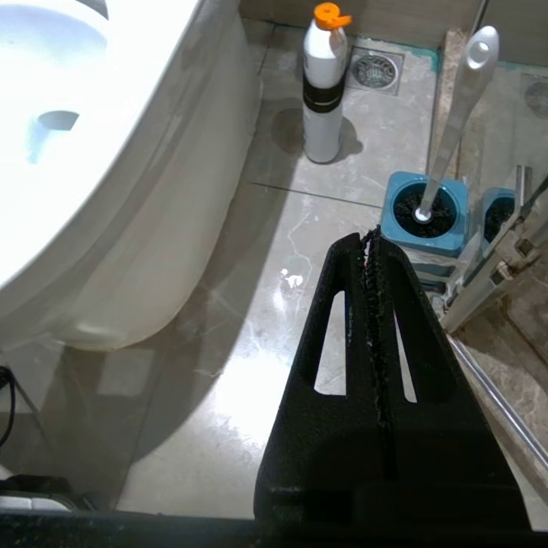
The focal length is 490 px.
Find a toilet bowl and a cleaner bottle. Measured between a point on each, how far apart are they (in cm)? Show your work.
Toilet bowl: at (41, 124), depth ≈ 57.9 cm
Cleaner bottle: at (325, 40), depth ≈ 60.0 cm
Offset across the image ≈ 36.0 cm
Depth offset = 60.0 − 57.9 = 2.1 cm
Total distance = √(offset across the image² + depth offset²) = √(36.0² + 2.1²) = 36.1 cm
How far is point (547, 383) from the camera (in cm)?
64.9
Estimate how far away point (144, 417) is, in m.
0.675
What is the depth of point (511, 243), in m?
0.429
